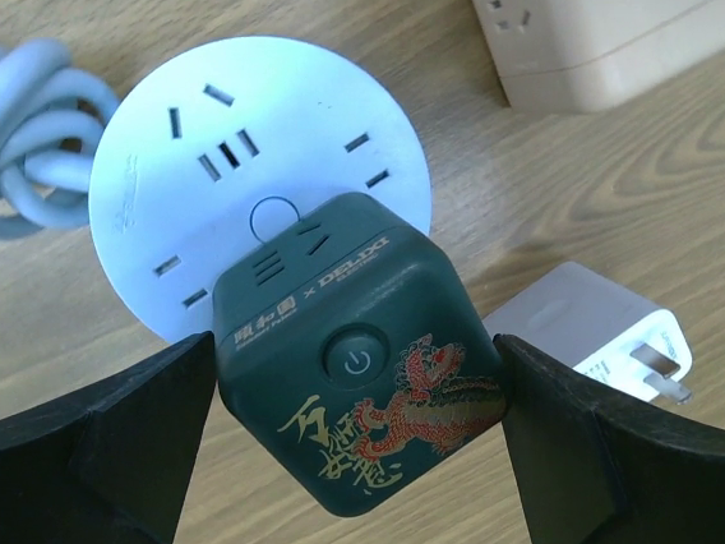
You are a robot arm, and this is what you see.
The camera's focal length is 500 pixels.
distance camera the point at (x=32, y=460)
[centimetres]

7.1 centimetres.

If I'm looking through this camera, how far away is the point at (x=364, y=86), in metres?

0.142 metres.

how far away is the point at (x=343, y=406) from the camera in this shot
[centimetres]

11.0 centimetres.

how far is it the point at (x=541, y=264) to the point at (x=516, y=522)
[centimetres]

13.9 centimetres.

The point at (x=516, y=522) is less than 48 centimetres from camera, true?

Yep.

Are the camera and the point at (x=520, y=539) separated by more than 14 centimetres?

Yep.

